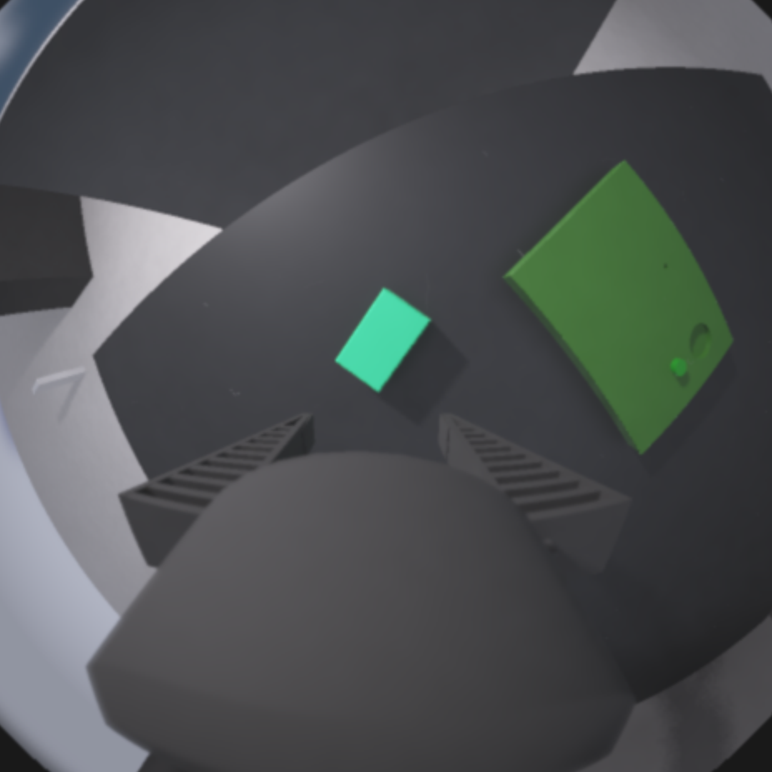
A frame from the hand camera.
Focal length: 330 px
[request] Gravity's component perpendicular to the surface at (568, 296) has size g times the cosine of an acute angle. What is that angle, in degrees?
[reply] 0
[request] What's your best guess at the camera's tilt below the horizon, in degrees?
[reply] 73
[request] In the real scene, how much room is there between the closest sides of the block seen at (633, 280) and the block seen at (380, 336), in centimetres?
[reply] 6.2
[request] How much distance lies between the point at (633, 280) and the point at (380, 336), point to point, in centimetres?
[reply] 19.3
